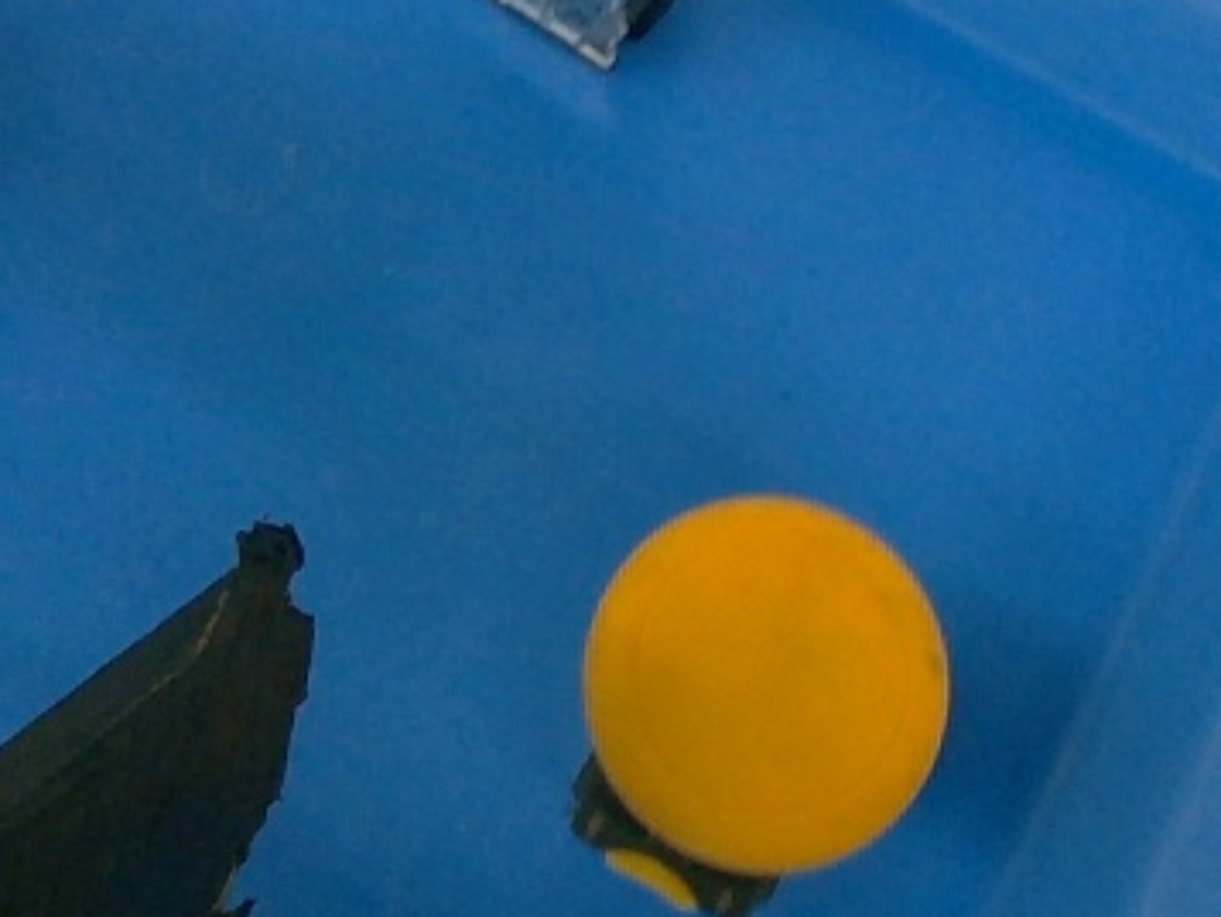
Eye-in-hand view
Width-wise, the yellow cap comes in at 3.7 cm.
